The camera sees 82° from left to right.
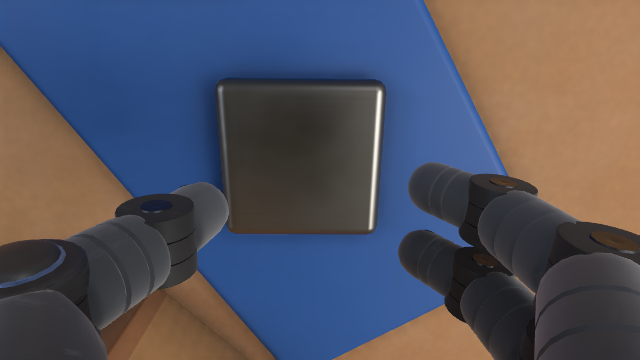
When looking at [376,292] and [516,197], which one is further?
[376,292]

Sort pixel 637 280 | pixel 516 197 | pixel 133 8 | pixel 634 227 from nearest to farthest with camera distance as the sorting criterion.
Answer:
pixel 637 280, pixel 516 197, pixel 133 8, pixel 634 227

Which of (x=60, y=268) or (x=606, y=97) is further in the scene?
(x=606, y=97)

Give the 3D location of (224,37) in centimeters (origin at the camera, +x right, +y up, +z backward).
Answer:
(-4.9, 7.4, -18.9)

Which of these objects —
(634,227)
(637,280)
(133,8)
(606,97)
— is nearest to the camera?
(637,280)

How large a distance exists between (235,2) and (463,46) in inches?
4.91

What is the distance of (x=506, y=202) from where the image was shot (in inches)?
4.39

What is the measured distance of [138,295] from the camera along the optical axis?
4.09 inches

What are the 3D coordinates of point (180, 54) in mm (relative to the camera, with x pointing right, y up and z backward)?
(-73, 66, -192)

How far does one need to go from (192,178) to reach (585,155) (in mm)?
240

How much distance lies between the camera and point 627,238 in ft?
0.288

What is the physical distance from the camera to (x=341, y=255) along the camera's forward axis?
234 mm

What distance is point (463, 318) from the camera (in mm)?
133

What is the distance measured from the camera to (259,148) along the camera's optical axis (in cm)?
19.5

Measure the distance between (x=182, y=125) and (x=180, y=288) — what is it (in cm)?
12.0

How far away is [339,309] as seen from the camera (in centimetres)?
24.8

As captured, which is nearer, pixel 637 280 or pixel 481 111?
pixel 637 280

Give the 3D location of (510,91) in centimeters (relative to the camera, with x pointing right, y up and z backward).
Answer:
(11.1, 5.1, -21.3)

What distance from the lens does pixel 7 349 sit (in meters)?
0.061

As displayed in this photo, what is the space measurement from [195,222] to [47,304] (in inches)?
2.25

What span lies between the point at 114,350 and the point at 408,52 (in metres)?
0.226

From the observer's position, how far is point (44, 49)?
0.625 feet

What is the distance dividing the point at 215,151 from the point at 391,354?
20.0 cm
